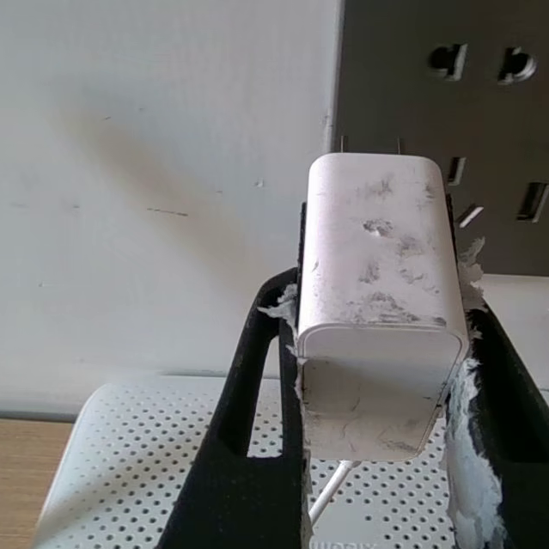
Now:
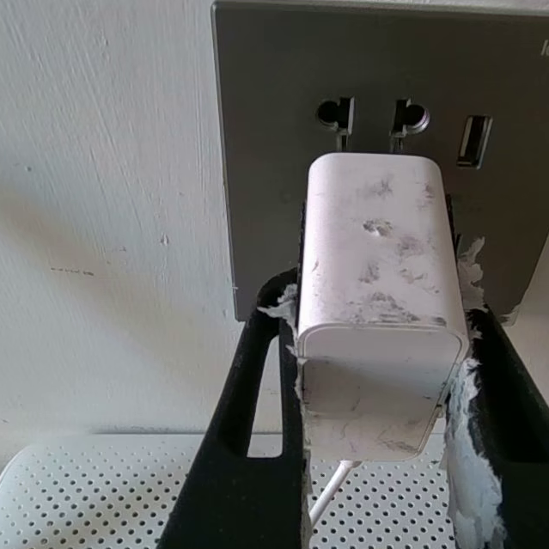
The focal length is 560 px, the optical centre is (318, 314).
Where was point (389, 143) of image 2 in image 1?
[494, 90]
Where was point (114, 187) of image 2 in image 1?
[220, 129]
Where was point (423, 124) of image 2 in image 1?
[528, 72]
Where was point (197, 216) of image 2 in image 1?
[294, 160]
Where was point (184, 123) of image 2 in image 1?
[295, 67]
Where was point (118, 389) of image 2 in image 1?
[196, 331]
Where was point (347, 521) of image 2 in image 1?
[410, 464]
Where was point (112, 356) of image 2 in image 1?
[195, 298]
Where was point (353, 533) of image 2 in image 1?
[416, 474]
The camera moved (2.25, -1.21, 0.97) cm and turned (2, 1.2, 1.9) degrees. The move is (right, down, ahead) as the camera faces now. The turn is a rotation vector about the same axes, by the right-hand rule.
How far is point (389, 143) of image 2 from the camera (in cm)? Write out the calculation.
Same point in image 1: (494, 90)
Lens distortion: small
With the camera's turn undone = (494, 90) rotated by (-2, -1.2, -1.9) degrees = (472, 108)
Disparity in x = 472 − 389 = 83 px
Pixels from centre = 472 − 318 = 154 px
Depth = (focal length × move right − pixels from centre × move ahead) / disparity = (560 × 2.25 − 154 × 0.97) / 83 = (1260 − 149.38) / 83 = 1110.62 / 83 = 13.4 cm
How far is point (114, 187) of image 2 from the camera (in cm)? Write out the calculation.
Same point in image 1: (220, 129)
Lens distortion: small
With the camera's turn undone = (220, 129) rotated by (-2, -1.2, -1.9) degrees = (203, 153)
Disparity in x = 203 − 114 = 89 px
Pixels from centre = 203 − 318 = -115 px
Depth = (focal length × move right − pixels from centre × move ahead) / disparity = (560 × 2.25 − (-115) × 0.97) / 89 = (1260 − (-111.55)) / 89 = 1371.55 / 89 = 15.4 cm
